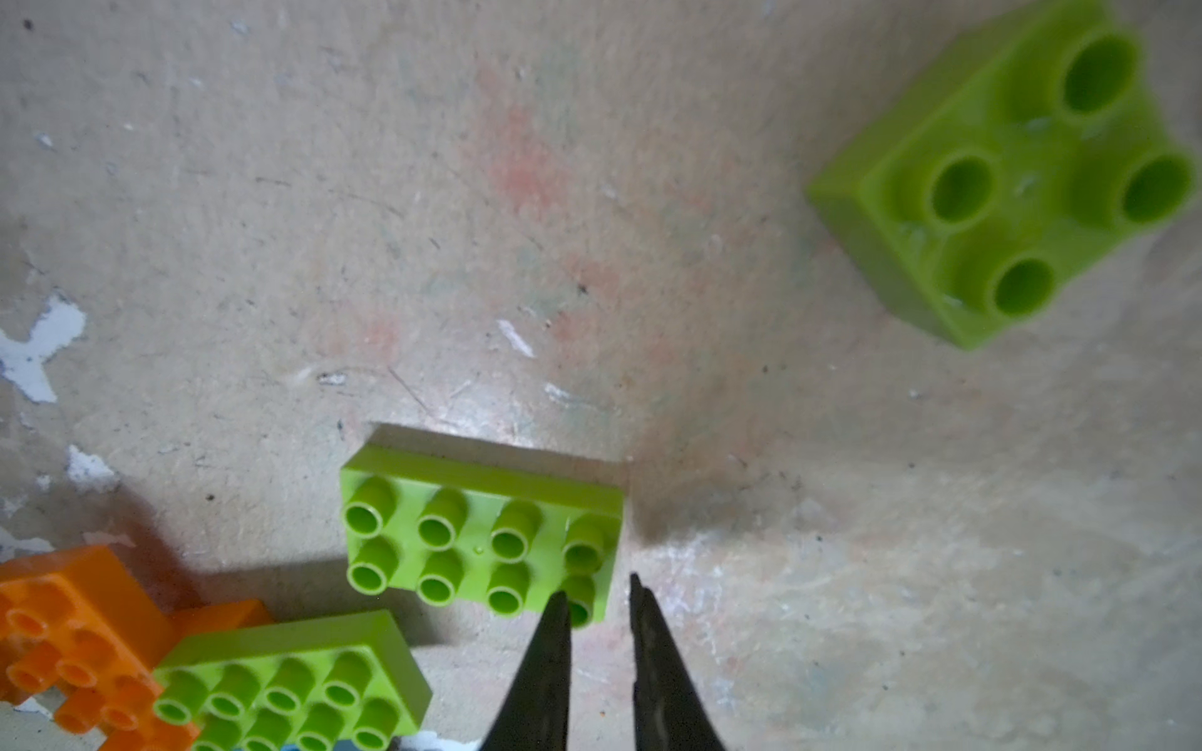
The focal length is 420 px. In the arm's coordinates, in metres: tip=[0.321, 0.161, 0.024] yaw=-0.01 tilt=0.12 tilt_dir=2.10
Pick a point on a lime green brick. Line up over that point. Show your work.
Lime green brick: at (457, 530)
Where the gripper would land: (601, 601)
Gap right in the image ≈ -0.031 m
Gap up in the image ≈ 0.020 m
Image right, in the arm's axes = (cos(yaw), sin(yaw)) = (cos(-0.01), sin(-0.01)) = (1.000, -0.010)
Image up, in the arm's axes = (-sin(yaw), cos(yaw)) = (0.010, 1.000)
Move = gap right × image right + gap up × image up = -0.031 × (1.000, -0.010) + 0.020 × (0.010, 1.000) = (-0.031, 0.020) m
Goal = tip + move = (0.321, 0.161) + (-0.031, 0.020) = (0.290, 0.181) m
Distance to move = √((-0.031)² + 0.020²) = 0.037 m
Lined up before moving (within 0.02 m)? 0.037 ≥ 0.02, so no
